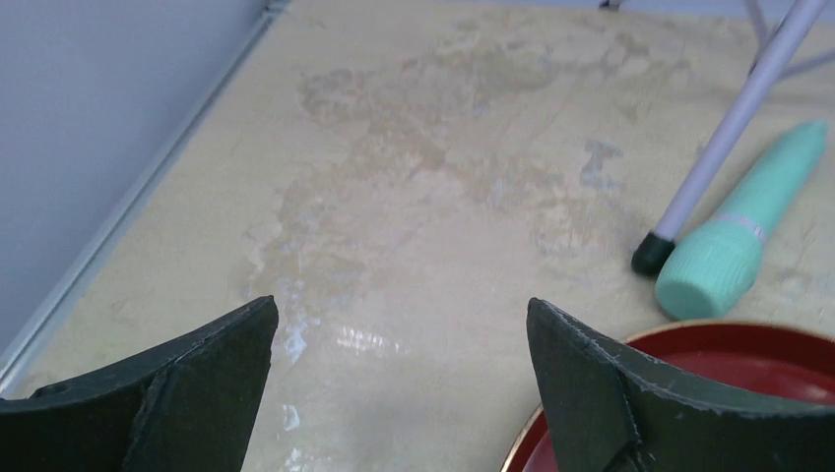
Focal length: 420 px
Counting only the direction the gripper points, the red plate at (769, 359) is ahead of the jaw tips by 2.5 cm.
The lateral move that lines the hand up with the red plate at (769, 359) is 20.2 cm right.
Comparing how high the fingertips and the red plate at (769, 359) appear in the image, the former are higher.
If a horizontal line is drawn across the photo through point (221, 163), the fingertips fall below it.
